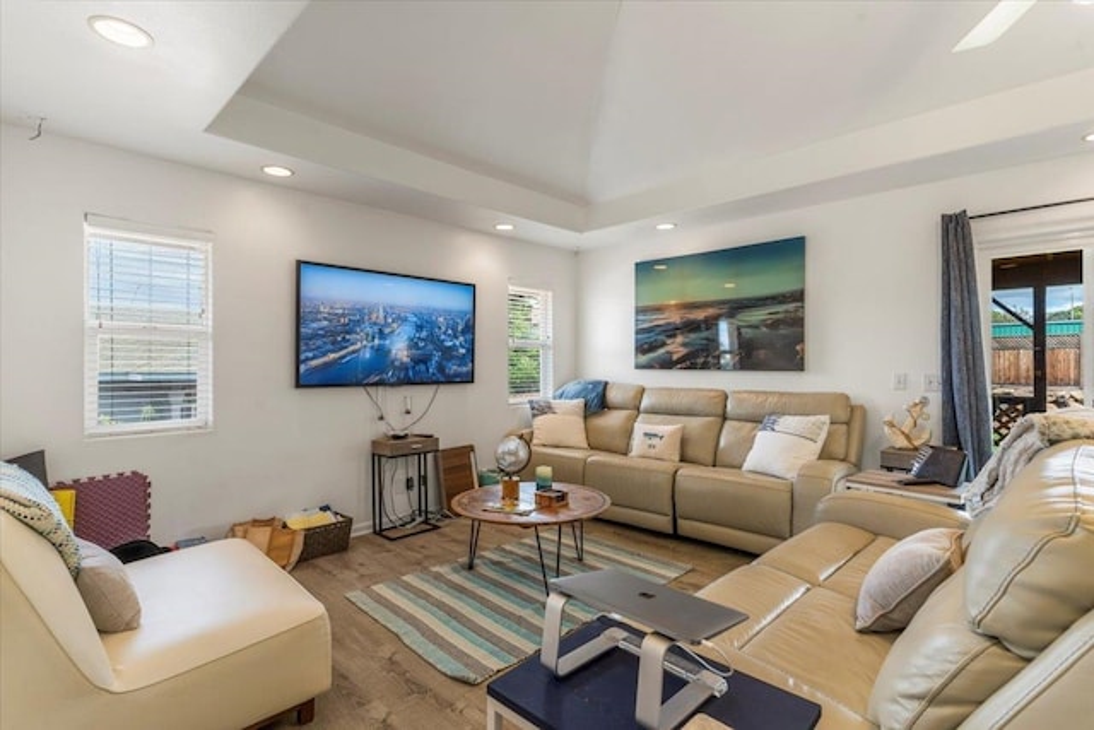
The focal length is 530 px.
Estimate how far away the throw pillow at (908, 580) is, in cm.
151.6
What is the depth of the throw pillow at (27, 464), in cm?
249.0
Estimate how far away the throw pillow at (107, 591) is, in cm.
160.0
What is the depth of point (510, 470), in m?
3.152
